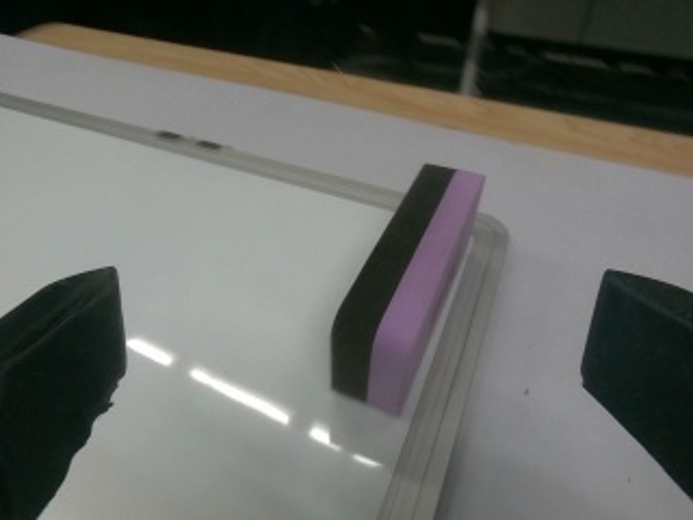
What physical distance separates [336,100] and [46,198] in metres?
0.255

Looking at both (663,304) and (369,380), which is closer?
(663,304)

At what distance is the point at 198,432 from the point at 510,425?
0.405 ft

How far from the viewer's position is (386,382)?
0.173 meters

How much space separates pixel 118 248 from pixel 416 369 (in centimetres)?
17.1

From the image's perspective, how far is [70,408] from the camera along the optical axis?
0.212 ft

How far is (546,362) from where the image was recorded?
21.5 cm

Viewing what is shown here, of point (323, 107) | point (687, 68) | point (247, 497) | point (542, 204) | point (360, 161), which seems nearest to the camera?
point (247, 497)

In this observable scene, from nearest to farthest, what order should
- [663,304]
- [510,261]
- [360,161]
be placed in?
[663,304] < [510,261] < [360,161]

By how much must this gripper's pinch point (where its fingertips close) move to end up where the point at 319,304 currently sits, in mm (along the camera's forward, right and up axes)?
(114, -12, -13)

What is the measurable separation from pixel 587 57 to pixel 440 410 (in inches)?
80.19

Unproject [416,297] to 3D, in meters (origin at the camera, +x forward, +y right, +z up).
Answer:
(0.164, 0.024, -0.013)

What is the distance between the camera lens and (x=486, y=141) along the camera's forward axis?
1.137ft

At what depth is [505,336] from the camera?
222 mm

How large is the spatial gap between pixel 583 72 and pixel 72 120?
1985 mm

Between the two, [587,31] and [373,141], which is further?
[587,31]

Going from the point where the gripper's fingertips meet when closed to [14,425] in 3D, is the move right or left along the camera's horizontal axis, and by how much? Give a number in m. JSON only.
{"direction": "left", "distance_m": 0.039}

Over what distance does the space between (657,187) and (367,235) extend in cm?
19.3

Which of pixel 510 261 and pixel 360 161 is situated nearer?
pixel 510 261

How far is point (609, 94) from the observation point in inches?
69.37

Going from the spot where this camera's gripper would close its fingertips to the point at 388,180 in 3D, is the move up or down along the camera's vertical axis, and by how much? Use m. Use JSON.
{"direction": "up", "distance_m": 0.060}

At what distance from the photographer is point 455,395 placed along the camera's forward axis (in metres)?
0.195

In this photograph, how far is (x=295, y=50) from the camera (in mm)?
1642

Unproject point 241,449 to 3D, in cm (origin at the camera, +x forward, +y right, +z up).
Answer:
(17.6, -4.0, -7.2)

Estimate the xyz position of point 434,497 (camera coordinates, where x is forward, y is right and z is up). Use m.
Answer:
(0.167, 0.030, -0.083)

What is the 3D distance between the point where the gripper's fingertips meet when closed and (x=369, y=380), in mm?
73

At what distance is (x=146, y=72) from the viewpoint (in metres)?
0.424
